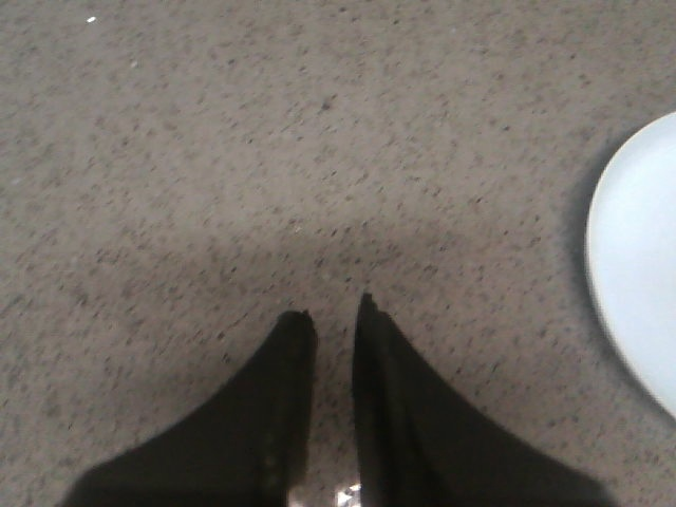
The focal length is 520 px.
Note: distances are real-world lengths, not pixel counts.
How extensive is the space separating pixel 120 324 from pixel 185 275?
3.6cm

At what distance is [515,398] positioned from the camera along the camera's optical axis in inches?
9.43

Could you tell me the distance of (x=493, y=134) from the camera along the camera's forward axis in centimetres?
28.2

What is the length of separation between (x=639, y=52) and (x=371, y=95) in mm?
162

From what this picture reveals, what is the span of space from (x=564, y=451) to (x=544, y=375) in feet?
0.108

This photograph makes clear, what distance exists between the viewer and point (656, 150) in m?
0.271

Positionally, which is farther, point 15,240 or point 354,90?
point 354,90

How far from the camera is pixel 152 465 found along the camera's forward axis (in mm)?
62

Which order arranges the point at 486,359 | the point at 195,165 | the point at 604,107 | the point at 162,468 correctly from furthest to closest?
1. the point at 604,107
2. the point at 195,165
3. the point at 486,359
4. the point at 162,468

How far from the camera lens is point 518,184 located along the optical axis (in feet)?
0.897

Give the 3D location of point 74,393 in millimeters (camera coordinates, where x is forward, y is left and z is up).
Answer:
(228, 116, -71)

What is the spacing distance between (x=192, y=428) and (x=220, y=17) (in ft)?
0.893

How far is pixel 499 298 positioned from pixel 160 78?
8.29 inches

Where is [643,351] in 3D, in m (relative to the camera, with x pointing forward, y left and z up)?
(0.241, -0.141, -0.056)

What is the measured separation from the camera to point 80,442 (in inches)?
8.76

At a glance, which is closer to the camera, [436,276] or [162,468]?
[162,468]

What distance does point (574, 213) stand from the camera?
0.270 m

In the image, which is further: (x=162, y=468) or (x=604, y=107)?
(x=604, y=107)

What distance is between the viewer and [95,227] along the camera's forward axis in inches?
9.93

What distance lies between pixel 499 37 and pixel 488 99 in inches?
1.69

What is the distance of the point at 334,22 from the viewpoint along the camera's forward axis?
0.981 feet

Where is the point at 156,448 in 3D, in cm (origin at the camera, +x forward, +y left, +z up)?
(6.6, 2.3, -2.8)

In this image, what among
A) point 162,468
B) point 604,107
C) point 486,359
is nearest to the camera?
point 162,468
